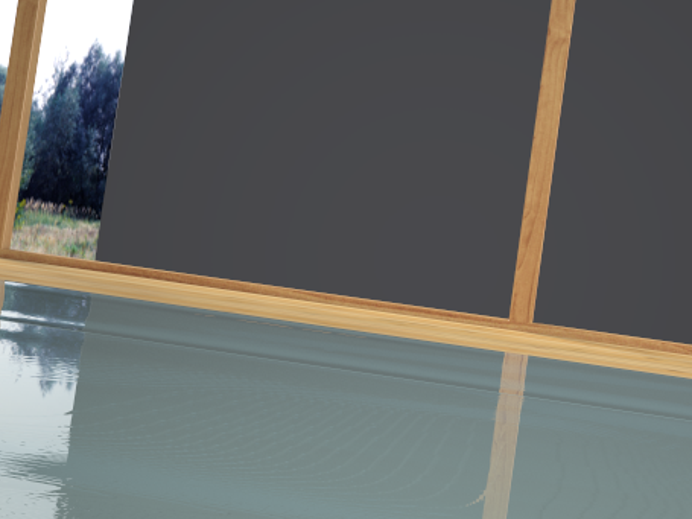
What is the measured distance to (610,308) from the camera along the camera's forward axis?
179 inches

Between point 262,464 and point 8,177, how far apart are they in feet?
12.5

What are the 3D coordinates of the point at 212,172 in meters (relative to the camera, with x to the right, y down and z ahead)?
(-0.47, -0.31, 4.76)

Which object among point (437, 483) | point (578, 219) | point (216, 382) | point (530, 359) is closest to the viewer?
point (437, 483)

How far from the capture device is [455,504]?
1170 millimetres

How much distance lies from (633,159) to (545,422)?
9.16ft

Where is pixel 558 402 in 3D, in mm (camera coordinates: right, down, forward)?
(351, 235, 2212)

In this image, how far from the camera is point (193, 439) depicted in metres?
1.35

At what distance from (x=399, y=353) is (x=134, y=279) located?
6.37ft

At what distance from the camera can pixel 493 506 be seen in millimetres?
1187

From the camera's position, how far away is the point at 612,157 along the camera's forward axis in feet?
14.9

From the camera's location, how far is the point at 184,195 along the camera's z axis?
477 cm

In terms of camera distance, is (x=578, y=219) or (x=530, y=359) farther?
(x=578, y=219)

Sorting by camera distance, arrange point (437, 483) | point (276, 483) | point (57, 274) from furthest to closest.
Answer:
point (57, 274) > point (437, 483) > point (276, 483)

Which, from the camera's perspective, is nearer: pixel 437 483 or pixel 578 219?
pixel 437 483

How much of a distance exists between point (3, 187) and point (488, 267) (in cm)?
174

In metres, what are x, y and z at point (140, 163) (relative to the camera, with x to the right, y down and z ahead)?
(-0.72, -0.34, 4.80)

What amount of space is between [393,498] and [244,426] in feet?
1.13

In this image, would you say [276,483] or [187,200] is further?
[187,200]

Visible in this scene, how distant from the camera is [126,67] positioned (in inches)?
189

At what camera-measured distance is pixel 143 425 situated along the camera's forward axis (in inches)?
54.9

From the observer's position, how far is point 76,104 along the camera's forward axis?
4837 millimetres

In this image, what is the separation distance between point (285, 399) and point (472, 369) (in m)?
0.96
